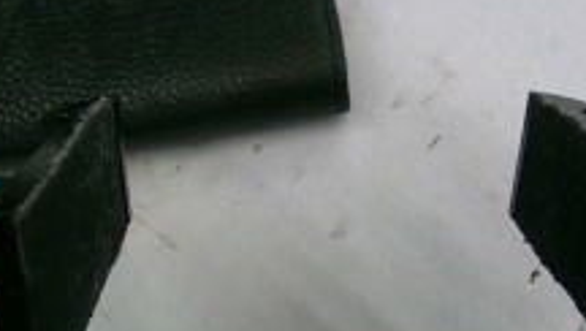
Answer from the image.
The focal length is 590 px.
Operator: Could you work out the distance between the surface at <457, 286> and the surface at <473, 193>?
Robot: That's roughly 0.9 inches.
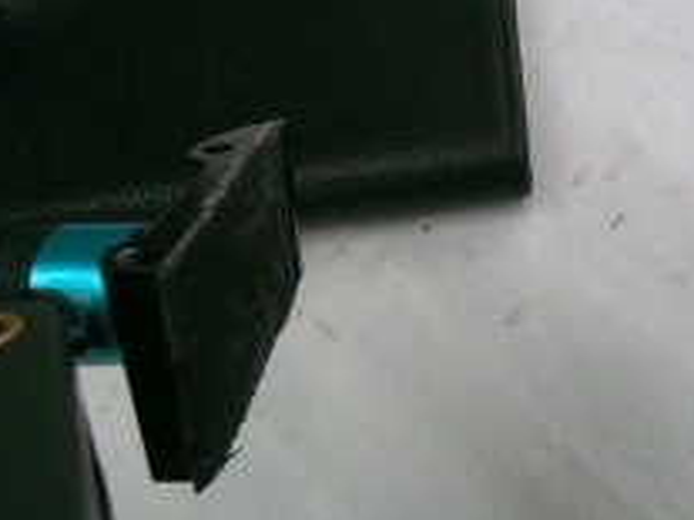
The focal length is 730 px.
Operator: Could you work out the distance between the surface at <169, 501> and the surface at <300, 434>?
Robot: That's roughly 1.2 inches.
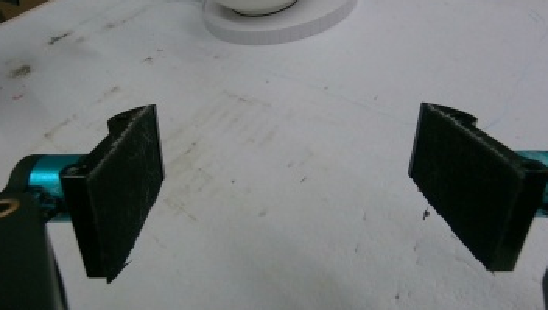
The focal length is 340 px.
Operator: Could you work out the distance between the surface at <142, 50> and the surface at <106, 91>?
Robot: That's roughly 2.7 inches.
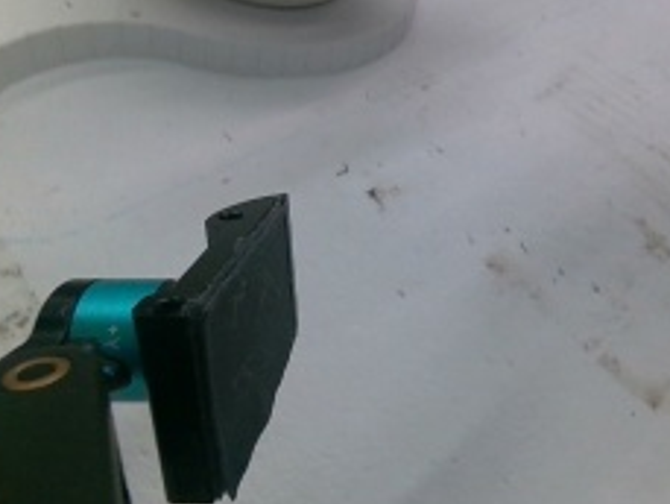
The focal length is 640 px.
Operator: Could you work out the distance between the surface at <607, 391> and the surface at <428, 285>?
Robot: That's roughly 2.7 inches.
